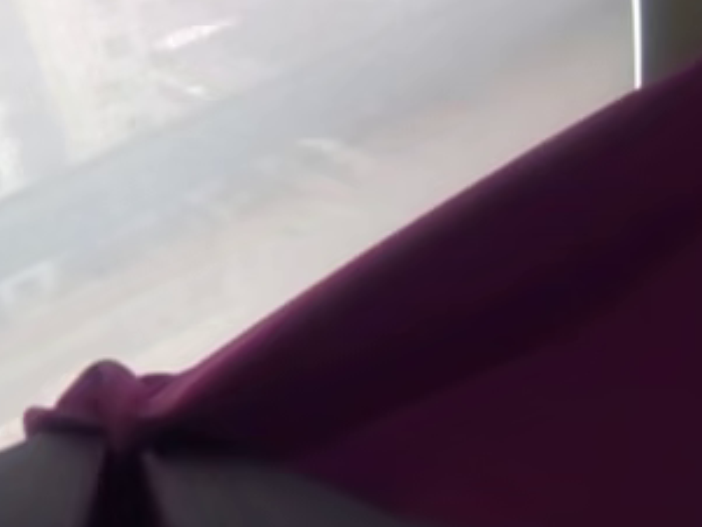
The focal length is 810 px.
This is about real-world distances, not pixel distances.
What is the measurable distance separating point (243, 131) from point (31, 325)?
30.1 centimetres

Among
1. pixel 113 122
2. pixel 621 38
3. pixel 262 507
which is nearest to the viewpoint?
pixel 262 507

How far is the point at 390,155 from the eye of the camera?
0.994 m

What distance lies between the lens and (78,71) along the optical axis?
2.263 feet

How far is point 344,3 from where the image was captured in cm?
86.8

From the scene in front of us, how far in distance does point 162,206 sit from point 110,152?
0.287ft

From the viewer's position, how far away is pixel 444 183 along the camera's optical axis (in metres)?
1.072

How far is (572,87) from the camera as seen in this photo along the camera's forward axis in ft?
3.874

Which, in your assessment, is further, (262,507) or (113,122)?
(113,122)

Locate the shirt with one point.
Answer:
[663, 346]

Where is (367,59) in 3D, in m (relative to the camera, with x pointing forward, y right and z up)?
(0.916, 0.025, 0.233)

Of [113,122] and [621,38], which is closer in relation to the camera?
[113,122]

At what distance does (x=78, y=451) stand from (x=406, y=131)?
941 millimetres

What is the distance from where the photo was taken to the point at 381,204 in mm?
1013

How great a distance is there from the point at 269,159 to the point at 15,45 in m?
0.321

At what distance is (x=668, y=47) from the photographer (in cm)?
132.2

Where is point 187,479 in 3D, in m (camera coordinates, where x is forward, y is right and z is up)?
(0.076, -0.015, -0.021)

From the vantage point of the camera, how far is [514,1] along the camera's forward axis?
1.039 metres
